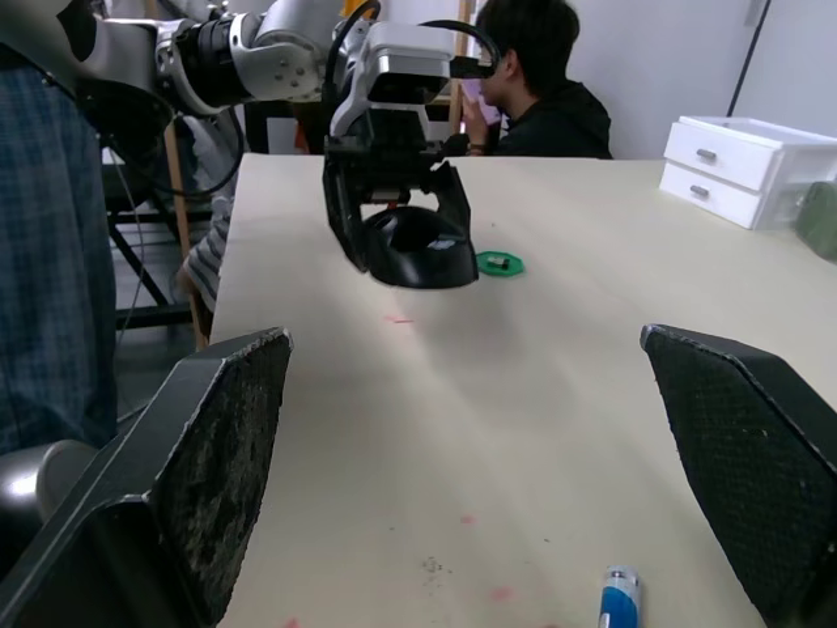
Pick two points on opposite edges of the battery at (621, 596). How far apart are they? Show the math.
Actual size ≈ 1.5 cm
Edge pixels: (602, 596), (641, 596)
Apparent size = 641 - 602 = 39 px
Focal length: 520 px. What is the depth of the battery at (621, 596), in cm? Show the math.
Distance from the camera = focal length * actual size / apparent size = 520 * 1.5 / 39 = 20.0 cm
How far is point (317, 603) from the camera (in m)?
0.188
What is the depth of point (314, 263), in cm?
45.3
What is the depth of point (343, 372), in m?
0.315
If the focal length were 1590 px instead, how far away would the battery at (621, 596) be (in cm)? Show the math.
Distance from the camera = focal length * actual size / apparent size = 1590 * 1.5 / 39 = 61.2 cm
